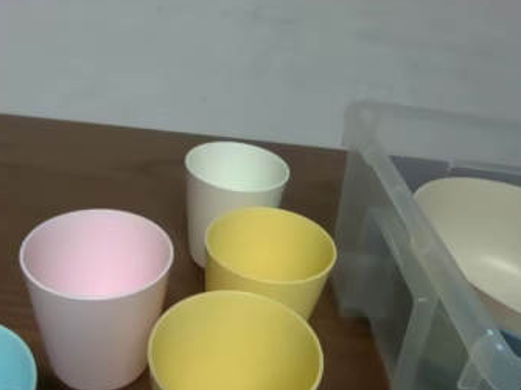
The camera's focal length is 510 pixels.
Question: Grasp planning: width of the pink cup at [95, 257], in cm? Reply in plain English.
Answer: The physical width of the pink cup at [95, 257] comes out to 6.8 centimetres.

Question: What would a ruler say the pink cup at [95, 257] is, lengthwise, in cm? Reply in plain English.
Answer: Along its longest axis, the pink cup at [95, 257] measures 9.9 centimetres.

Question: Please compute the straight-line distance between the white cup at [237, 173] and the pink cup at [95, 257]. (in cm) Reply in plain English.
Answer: distance from the white cup at [237, 173] to the pink cup at [95, 257] is roughly 13.7 centimetres

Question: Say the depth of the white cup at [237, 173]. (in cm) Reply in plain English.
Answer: Along the camera's viewing axis, the white cup at [237, 173] is 39.0 centimetres out.

